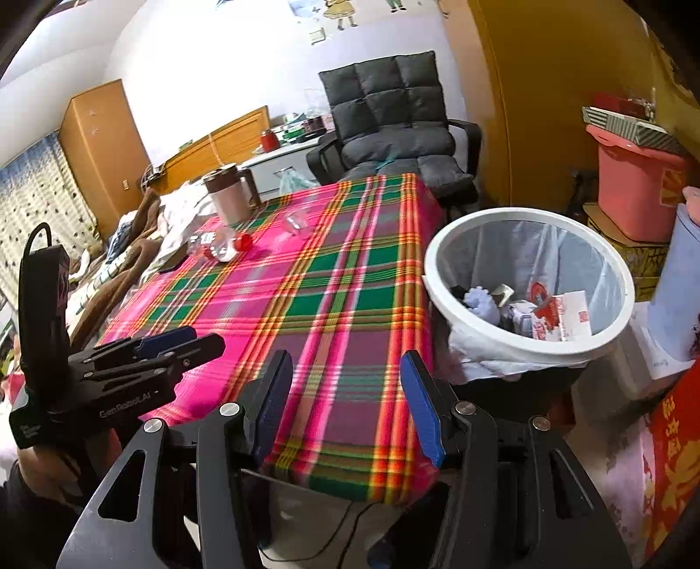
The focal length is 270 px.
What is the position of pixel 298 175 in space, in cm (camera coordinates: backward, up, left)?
(-102.4, 47.0, 18.3)

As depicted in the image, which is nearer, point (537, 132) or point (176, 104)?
point (537, 132)

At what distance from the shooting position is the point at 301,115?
1225 millimetres

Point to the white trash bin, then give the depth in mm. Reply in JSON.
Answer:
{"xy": [520, 341], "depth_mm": 161}

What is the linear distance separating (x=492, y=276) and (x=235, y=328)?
13.67 inches

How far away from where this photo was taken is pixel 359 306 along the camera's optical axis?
25.5 centimetres

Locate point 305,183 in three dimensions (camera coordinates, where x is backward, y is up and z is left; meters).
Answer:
(-1.023, 0.430, 0.151)

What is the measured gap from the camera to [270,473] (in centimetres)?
14.3

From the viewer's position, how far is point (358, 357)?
20.9 centimetres

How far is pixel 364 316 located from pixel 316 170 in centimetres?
68.0

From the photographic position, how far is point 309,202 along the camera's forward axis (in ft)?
1.771

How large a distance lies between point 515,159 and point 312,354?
607mm

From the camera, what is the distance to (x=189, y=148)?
1.509 meters

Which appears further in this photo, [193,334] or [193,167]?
[193,167]

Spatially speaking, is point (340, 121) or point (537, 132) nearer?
point (537, 132)

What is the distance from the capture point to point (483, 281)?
13.78 inches

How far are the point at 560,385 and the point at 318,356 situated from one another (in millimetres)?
255

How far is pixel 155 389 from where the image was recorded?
4.37 inches
